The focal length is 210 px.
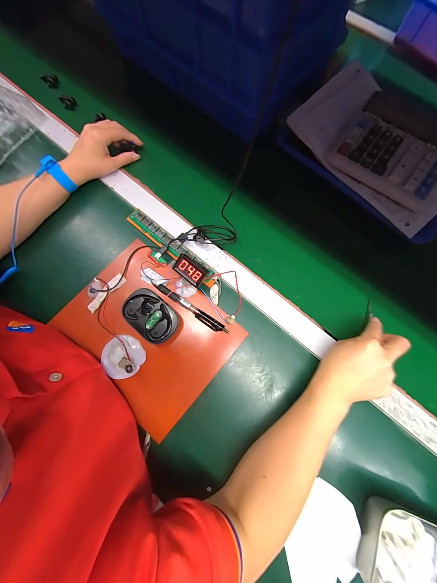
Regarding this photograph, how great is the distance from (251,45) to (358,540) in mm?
674

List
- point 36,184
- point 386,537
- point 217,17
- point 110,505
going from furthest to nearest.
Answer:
point 36,184, point 217,17, point 386,537, point 110,505

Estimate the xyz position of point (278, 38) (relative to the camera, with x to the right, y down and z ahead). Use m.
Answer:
(0.083, -0.350, 0.286)

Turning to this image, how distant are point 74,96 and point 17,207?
286 mm

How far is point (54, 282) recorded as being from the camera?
0.357 meters

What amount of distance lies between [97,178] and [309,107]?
0.417 meters

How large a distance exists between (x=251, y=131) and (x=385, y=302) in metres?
0.403

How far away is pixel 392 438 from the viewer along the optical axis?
0.305 m

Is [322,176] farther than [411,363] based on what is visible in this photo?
Yes

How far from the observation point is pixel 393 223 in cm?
35.5

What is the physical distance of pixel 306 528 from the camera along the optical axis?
27.9cm

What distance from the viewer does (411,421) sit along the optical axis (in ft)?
1.007

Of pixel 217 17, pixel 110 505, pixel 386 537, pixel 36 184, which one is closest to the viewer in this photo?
pixel 110 505

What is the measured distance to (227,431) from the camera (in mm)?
306

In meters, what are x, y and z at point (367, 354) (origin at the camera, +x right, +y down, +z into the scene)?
(0.194, 0.081, 0.268)

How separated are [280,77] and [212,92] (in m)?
0.119

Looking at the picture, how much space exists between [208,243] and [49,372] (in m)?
0.289

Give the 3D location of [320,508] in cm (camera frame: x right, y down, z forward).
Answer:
(13.8, 29.4, 28.0)

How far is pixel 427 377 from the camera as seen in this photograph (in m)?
0.322

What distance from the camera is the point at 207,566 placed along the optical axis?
17.3 centimetres

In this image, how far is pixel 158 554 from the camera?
15.9 cm

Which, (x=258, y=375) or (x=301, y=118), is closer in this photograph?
(x=258, y=375)

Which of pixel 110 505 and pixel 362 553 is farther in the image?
pixel 362 553
